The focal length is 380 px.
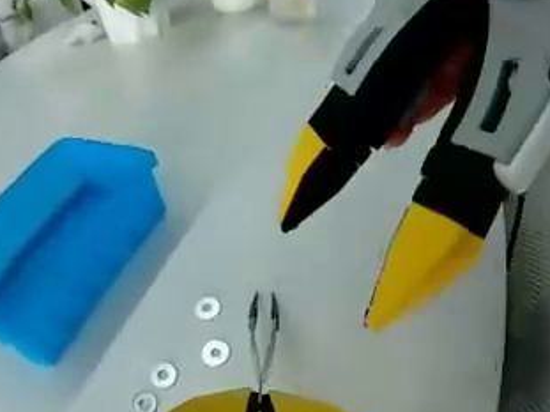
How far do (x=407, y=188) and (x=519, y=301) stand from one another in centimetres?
12.7

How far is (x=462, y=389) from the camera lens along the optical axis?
6.83 inches

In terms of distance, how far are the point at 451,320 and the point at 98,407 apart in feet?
0.730

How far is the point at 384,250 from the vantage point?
24.9 centimetres

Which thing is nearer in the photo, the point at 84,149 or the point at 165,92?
the point at 84,149

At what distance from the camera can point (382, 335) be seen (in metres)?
0.205

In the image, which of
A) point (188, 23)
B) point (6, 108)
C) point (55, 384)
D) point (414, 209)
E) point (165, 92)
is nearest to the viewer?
point (414, 209)

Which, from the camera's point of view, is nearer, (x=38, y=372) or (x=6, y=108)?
(x=38, y=372)

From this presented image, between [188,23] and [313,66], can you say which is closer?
[313,66]

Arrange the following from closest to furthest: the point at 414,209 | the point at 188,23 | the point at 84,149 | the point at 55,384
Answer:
1. the point at 414,209
2. the point at 55,384
3. the point at 84,149
4. the point at 188,23

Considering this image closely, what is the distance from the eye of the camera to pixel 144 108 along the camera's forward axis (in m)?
0.424

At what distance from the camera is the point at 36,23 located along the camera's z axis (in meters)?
1.953

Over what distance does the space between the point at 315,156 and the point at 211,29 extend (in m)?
0.566

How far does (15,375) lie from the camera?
0.639 feet

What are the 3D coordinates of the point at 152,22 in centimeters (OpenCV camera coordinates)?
(-23.1, -35.2, 62.4)

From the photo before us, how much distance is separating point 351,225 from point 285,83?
0.757 ft

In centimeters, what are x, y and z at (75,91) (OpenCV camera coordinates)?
(-31.1, -18.1, 50.5)

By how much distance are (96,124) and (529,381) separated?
1.615ft

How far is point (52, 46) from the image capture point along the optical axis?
74.7 cm

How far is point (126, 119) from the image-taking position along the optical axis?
0.412 metres

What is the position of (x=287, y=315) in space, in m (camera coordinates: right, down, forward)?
(0.008, 0.067, 0.222)

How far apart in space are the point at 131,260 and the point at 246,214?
0.094 m

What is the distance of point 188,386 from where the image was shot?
19.3 centimetres
